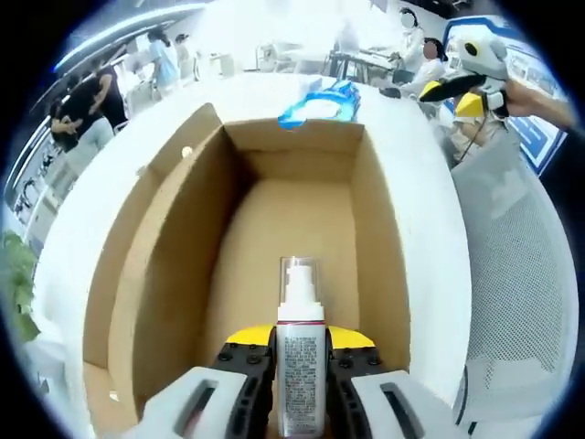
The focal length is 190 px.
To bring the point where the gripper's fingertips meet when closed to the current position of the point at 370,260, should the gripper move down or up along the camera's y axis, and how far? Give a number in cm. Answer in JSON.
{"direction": "up", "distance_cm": 3.1}

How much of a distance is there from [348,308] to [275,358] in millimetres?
101

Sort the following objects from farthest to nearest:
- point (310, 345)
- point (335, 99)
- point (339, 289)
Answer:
1. point (335, 99)
2. point (339, 289)
3. point (310, 345)

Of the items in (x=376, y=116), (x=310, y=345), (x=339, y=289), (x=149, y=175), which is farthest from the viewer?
(x=376, y=116)

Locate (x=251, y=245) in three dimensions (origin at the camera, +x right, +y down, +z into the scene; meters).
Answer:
(-0.052, 0.009, 0.200)

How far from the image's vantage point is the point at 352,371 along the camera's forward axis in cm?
6.0

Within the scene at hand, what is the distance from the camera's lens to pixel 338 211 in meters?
0.22

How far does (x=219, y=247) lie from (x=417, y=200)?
26.8cm

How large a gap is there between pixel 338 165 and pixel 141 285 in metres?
0.23

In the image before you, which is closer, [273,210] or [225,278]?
[225,278]

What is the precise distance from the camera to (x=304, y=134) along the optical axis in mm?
181

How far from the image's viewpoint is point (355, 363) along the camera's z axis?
0.07 metres

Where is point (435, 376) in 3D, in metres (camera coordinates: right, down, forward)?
(0.144, 0.148, 0.127)

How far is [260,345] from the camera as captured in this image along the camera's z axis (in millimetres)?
80

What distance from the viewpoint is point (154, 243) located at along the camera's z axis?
0.11 metres

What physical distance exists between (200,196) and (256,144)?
8.5 centimetres

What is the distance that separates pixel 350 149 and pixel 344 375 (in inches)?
7.97

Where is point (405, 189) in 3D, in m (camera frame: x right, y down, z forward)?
(0.153, -0.070, 0.248)

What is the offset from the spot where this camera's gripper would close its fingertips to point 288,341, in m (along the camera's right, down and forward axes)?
(-0.004, 0.004, -0.034)

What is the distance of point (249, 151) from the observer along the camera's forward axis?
0.664ft

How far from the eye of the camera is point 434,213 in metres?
0.23

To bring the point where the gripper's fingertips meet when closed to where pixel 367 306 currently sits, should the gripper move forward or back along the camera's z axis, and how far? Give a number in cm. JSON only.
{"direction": "forward", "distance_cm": 2.4}

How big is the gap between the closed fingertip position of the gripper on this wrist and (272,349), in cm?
4.1

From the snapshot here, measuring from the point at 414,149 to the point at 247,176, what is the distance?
31.9cm

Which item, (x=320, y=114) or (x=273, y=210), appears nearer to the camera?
(x=273, y=210)

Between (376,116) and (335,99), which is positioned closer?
(335,99)

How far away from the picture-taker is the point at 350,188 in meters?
0.23
